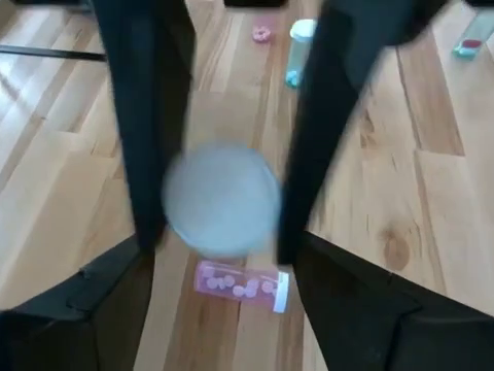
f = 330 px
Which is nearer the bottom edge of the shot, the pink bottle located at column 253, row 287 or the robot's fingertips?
The pink bottle located at column 253, row 287 is closer to the bottom edge than the robot's fingertips.
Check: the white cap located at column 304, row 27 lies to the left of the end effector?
No
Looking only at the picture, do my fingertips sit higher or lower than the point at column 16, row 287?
The fingertips are higher in the picture.
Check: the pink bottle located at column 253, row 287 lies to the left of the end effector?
No
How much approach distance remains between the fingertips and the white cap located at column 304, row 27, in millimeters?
Close to 236 millimeters.
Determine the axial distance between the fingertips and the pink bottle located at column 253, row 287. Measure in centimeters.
Approximately 10.2 centimeters.
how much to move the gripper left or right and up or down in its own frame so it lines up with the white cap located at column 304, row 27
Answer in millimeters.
Move 83 millimeters to the right and 90 millimeters up.
